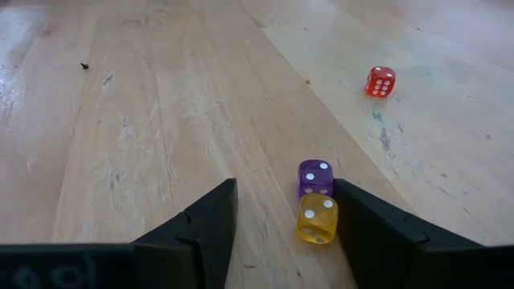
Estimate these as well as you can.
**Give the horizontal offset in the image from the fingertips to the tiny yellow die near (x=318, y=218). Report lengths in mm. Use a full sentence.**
For the fingers to line up with the tiny yellow die near (x=318, y=218), the hand should shift 10 millimetres to the right.

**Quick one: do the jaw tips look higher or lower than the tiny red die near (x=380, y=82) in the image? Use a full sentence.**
In the image, the jaw tips appear lower than the tiny red die near (x=380, y=82).

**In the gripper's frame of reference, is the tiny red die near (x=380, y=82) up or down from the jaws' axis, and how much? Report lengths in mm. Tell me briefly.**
Go 37 millimetres up.

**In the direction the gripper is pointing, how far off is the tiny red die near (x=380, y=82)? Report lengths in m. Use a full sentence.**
The gripper's remaining advance to be level with the tiny red die near (x=380, y=82) is 0.058 metres.

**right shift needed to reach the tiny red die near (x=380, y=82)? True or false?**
True.

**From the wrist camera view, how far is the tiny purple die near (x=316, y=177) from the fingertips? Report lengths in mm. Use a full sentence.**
The distance from the fingertips to the tiny purple die near (x=316, y=177) is 16 millimetres.

